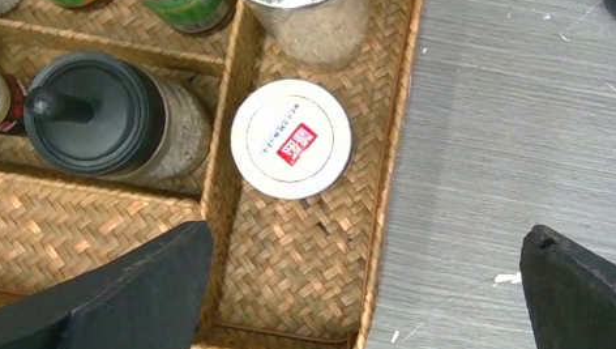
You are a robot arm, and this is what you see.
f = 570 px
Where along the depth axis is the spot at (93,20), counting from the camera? 15.8 in
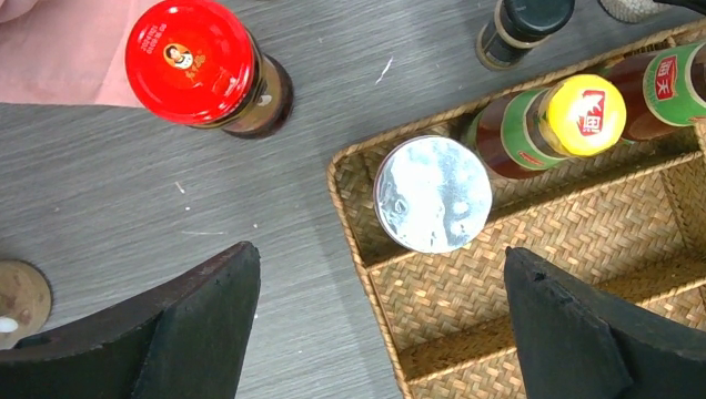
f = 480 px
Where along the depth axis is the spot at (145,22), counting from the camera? 9.9 in
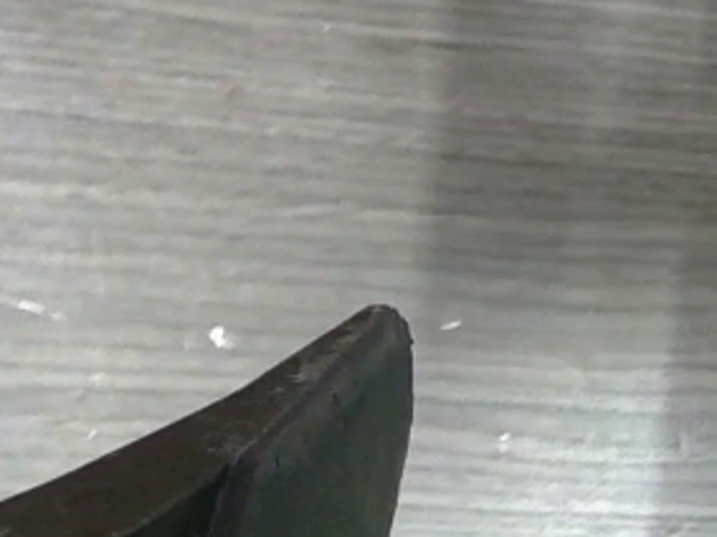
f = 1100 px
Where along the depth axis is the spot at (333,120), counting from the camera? 6.8 in
